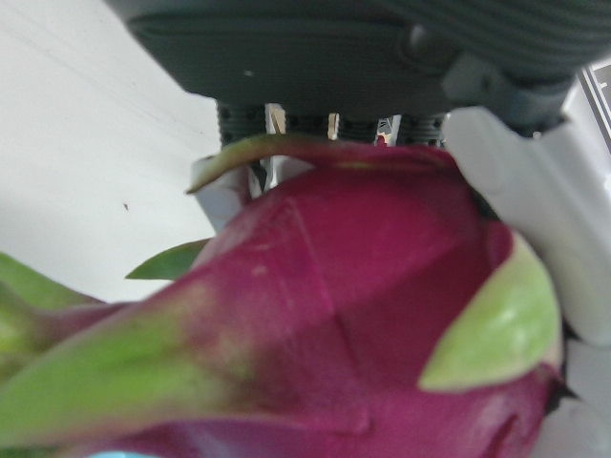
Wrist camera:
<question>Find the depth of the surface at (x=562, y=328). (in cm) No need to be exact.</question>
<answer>8 cm</answer>
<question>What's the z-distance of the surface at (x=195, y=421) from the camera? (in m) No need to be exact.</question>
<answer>0.08 m</answer>
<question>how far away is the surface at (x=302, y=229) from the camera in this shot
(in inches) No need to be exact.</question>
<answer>3 in</answer>
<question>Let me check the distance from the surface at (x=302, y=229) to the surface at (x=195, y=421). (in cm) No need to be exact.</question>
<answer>4 cm</answer>
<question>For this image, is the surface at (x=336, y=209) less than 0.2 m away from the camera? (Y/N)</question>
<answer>Y</answer>
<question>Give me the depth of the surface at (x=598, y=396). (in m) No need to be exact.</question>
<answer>0.08 m</answer>
